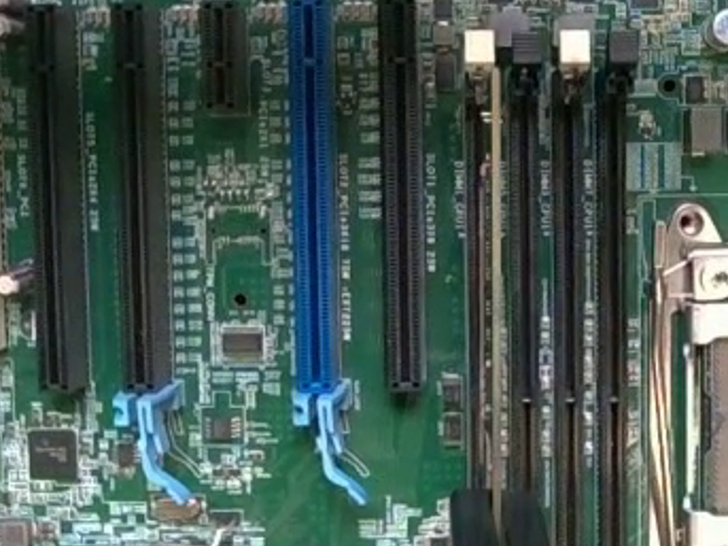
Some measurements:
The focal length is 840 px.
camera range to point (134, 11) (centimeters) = 19.1
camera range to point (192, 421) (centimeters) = 21.0
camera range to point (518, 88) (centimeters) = 18.2
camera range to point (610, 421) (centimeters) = 19.8
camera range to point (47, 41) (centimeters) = 19.3
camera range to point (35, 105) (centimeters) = 19.7
